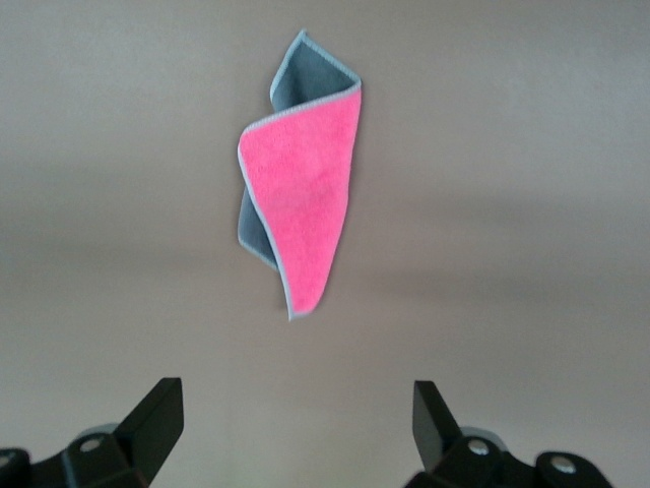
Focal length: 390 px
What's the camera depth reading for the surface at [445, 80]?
Around 41.2 cm.

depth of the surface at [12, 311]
It's about 50.7 cm away.

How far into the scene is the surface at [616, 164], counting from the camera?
About 43.6 cm.

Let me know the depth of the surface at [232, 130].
43.4 cm, roughly.

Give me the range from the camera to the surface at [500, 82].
Approximately 41.2 cm.

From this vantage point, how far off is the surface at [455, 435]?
The surface at [455, 435] sits about 11.4 cm away.

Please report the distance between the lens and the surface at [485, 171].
Looks like 44.1 cm.

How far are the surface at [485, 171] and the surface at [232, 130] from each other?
Around 28.7 cm.

